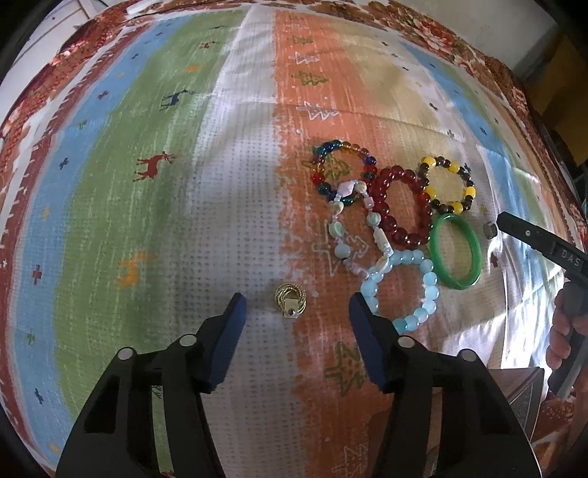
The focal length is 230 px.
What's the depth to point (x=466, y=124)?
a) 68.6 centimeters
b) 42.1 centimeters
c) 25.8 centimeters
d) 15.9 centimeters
c

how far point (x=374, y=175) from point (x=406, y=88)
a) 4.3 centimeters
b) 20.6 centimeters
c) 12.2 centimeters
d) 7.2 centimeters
b

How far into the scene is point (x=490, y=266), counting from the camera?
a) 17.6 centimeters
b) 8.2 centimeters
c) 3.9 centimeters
a

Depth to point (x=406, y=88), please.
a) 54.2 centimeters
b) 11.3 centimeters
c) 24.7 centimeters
c

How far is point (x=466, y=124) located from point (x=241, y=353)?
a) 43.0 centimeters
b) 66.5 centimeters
a

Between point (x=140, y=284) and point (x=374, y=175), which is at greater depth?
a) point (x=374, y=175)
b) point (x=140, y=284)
a

